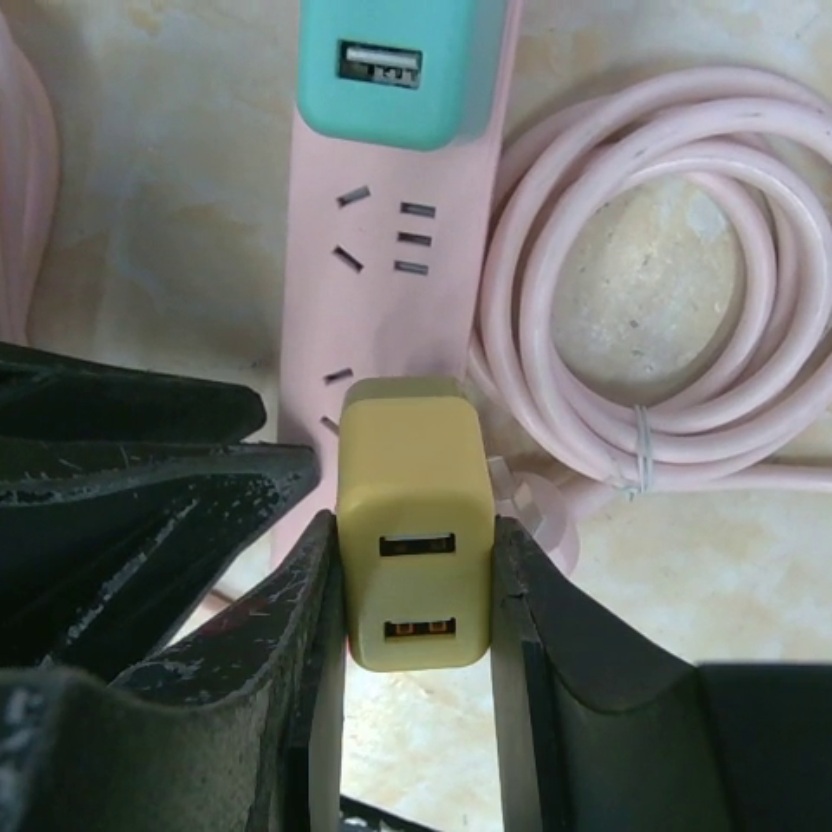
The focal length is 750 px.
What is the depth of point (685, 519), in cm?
23.0
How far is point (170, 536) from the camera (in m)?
0.157
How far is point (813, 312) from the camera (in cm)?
18.1
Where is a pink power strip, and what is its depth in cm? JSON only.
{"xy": [387, 203], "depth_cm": 16.0}
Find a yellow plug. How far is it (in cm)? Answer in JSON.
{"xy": [416, 510], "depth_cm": 11.9}
